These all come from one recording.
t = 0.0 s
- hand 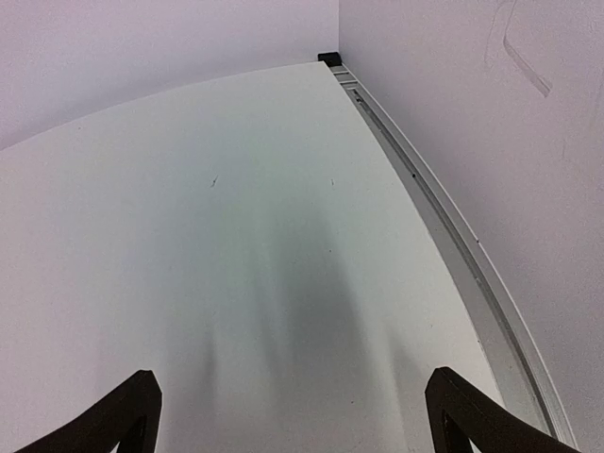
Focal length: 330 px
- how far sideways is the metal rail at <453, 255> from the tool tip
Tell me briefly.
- Close to 4.1 inches to the right.
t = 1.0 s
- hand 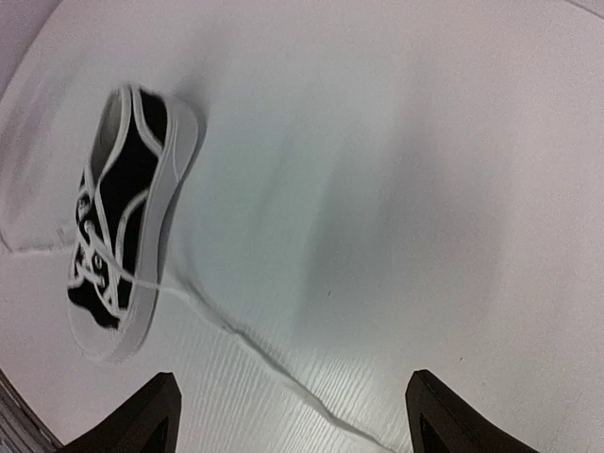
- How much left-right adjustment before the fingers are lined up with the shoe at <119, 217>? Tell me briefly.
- It's 5.1 inches to the left.
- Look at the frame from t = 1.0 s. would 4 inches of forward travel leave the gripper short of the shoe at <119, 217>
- yes
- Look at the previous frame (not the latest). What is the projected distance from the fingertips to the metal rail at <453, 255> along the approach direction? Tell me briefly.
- It's 4.1 inches.
